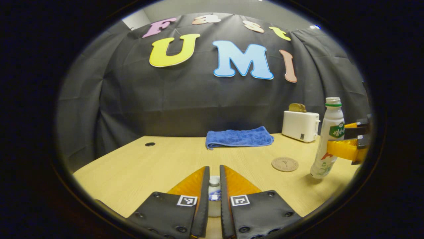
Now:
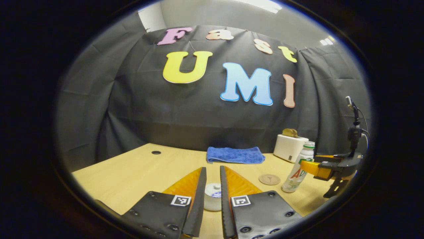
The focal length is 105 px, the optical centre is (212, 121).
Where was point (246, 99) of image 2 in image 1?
[243, 73]
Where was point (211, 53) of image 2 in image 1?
[198, 34]
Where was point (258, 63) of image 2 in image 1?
[250, 40]
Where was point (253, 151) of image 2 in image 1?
[259, 131]
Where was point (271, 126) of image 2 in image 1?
[275, 102]
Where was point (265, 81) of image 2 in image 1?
[261, 55]
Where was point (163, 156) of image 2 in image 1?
[158, 147]
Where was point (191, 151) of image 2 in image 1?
[190, 139]
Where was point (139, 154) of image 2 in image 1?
[133, 148]
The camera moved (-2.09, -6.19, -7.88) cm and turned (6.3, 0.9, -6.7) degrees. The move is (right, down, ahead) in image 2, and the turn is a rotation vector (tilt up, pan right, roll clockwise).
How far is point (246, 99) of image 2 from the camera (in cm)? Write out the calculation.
Same point in image 1: (243, 73)
Lens distortion: too large to triangulate
Depth ≈ 63.8 cm
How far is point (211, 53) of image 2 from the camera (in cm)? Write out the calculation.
Same point in image 1: (198, 34)
Lens distortion: too large to triangulate
Depth ≈ 65.3 cm
